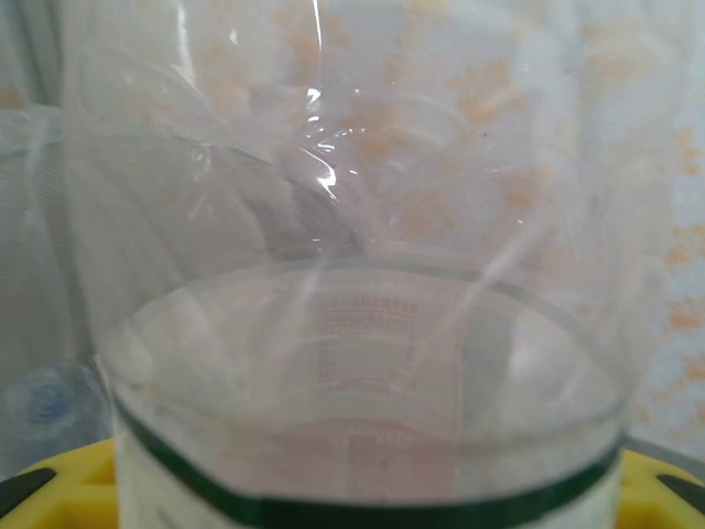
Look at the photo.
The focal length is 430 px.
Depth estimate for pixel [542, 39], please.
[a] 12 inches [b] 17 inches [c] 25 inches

[a] 12 inches

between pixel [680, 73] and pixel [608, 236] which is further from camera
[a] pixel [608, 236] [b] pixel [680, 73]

[a] pixel [608, 236]

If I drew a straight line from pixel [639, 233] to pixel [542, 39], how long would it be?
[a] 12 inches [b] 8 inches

[b] 8 inches

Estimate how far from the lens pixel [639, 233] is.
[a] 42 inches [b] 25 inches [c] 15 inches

[c] 15 inches

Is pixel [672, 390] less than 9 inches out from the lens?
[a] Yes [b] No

[b] No

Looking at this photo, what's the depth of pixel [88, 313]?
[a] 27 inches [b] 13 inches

[b] 13 inches

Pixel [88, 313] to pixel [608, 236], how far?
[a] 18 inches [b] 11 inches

[a] 18 inches

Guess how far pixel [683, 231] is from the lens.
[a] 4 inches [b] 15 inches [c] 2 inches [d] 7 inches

[b] 15 inches

